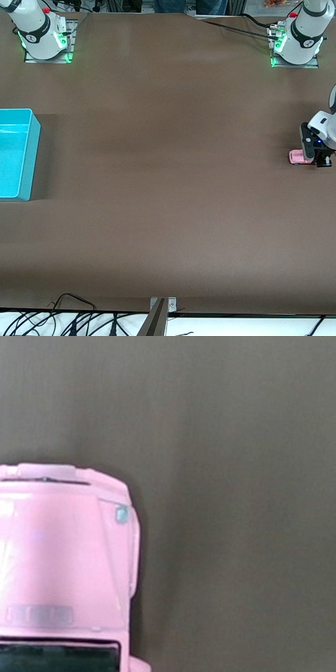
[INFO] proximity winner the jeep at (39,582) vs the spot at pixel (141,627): jeep at (39,582)
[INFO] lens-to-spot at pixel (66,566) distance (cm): 13.4
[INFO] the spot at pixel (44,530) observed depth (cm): 13.4
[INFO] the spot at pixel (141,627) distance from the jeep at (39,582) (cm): 4.9
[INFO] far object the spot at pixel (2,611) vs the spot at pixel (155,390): spot at pixel (155,390)
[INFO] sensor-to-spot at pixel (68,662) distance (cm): 12.7
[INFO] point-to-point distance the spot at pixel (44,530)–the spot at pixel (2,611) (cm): 2.3
